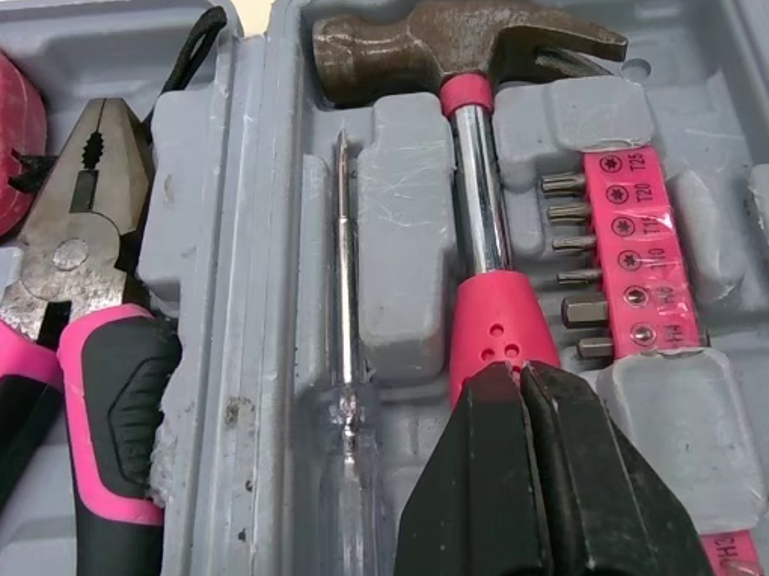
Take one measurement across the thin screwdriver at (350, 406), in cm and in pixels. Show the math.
True size ≈ 1.0 cm
Edge pixels: (320, 407), (377, 406)
Size in the image = √((377 − 320)² + (407 − 406)²) = 57 px
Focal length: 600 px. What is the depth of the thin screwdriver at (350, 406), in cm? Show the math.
Depth = focal length × true size ÷ size in the image = 600 × 1.0 ÷ 57 = 10.5 cm
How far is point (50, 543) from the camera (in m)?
0.11
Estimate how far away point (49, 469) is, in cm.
11.6
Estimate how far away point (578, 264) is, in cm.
12.4
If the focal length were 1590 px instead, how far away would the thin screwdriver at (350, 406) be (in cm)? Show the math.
Depth = focal length × true size ÷ size in the image = 1590 × 1.0 ÷ 57 = 27.9 cm
